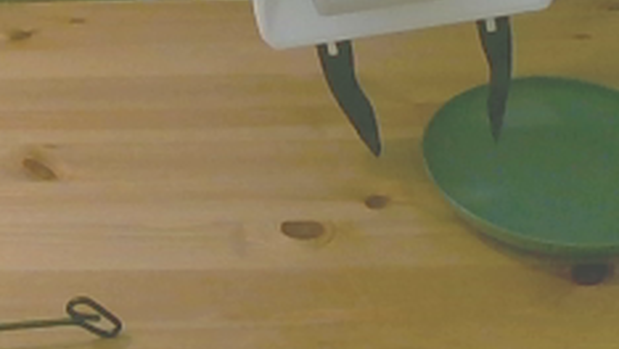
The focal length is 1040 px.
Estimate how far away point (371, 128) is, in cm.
74.0
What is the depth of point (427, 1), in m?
0.674
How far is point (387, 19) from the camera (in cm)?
68.7
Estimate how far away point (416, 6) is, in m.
0.678
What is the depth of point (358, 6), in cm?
68.8
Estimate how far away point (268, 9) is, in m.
0.703
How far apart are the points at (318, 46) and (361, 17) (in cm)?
4.2
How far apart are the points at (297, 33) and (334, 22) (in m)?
0.027
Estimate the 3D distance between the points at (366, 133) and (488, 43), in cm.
11.2
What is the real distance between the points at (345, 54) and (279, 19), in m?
0.052
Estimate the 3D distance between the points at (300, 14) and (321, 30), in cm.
1.8
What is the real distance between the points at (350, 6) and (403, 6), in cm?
3.5
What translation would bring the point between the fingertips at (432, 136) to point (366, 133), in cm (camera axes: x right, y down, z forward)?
-4.7, -0.2, 0.0
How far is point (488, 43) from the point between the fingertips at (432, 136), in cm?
9.0
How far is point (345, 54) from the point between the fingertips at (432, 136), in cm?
9.1
